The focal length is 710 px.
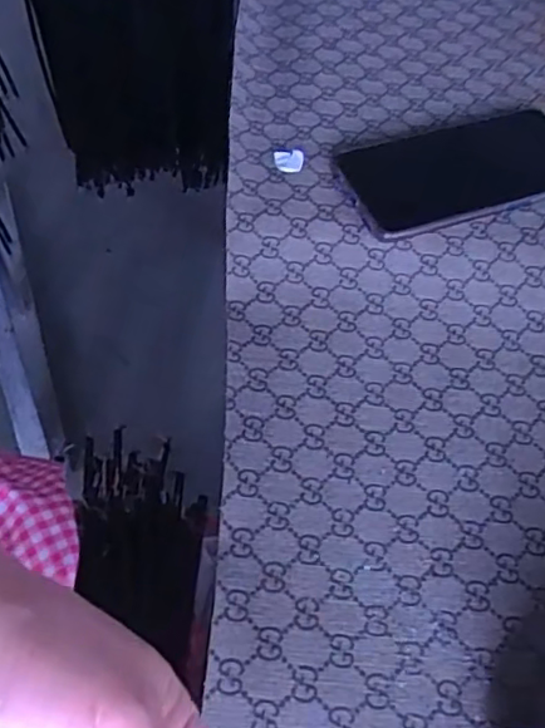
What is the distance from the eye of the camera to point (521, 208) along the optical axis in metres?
0.416

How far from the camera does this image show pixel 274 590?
0.326 m

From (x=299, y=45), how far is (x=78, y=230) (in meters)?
0.776

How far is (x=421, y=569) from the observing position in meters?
0.335

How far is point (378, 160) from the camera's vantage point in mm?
427

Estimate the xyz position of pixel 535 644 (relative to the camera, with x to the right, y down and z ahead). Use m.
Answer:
(0.116, 0.123, 0.320)

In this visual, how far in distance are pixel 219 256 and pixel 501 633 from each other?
2.674 ft

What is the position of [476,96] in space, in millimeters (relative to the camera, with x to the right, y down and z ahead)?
(141, -185, 474)

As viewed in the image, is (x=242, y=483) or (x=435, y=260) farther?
(x=435, y=260)

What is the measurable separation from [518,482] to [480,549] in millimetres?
40

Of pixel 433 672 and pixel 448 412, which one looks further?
pixel 448 412

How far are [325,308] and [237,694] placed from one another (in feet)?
0.642

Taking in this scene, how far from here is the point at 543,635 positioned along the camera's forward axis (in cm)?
32.2

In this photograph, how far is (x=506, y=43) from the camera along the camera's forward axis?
1.641 ft

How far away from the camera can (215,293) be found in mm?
1077

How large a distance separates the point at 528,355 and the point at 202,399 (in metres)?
0.746

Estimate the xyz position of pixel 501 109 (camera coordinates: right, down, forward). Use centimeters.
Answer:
(15.6, -17.3, 46.8)

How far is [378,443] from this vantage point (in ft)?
1.189

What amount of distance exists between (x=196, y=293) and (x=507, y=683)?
33.79 inches

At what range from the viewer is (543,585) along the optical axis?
13.11 inches

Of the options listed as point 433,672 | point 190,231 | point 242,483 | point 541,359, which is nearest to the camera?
point 433,672

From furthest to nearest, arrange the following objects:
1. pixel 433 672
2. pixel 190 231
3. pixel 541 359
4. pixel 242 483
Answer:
pixel 190 231 → pixel 541 359 → pixel 242 483 → pixel 433 672
